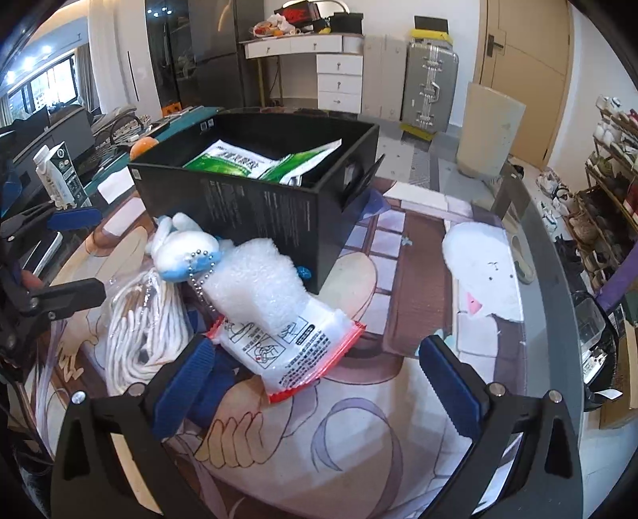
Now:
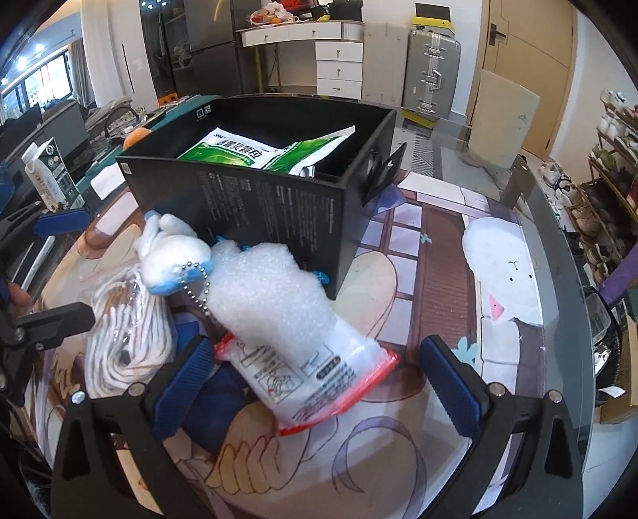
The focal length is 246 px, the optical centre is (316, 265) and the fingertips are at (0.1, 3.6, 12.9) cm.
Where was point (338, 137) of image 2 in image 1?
[325, 150]
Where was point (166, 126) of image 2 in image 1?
[172, 137]
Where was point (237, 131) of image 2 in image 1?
[237, 144]
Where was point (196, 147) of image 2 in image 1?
[199, 158]
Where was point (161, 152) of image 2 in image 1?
[168, 161]
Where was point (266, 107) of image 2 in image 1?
[264, 122]
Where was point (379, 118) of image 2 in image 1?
[361, 133]
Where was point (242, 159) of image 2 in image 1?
[240, 169]
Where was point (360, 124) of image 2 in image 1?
[346, 138]
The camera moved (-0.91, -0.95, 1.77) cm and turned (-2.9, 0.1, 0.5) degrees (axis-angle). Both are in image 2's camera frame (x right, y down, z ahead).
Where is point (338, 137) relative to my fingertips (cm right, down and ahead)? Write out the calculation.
Same point in image 1: (325, 150)
Lens distortion: too large to triangulate
Depth ≈ 15.2 cm
Right of the camera ≈ 1.5 cm
Down from the camera ≈ -8.7 cm
From the fingertips = (right, down, depth) − fingertips = (1.5, -8.7, 15.2) − (0.1, 3.6, 12.9) = (1.4, -12.3, 2.3) cm
Between the fingers? no
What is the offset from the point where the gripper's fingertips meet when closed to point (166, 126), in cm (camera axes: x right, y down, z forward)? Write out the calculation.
Same point in image 1: (172, 137)
Lens distortion: too large to triangulate
Depth ≈ 15.4 cm
Right of the camera ≈ -12.7 cm
Down from the camera ≈ -11.7 cm
From the fingertips = (right, down, depth) − fingertips = (-12.7, -11.7, 15.4) − (0.1, 3.6, 12.9) = (-12.8, -15.3, 2.5) cm
Between the fingers? no
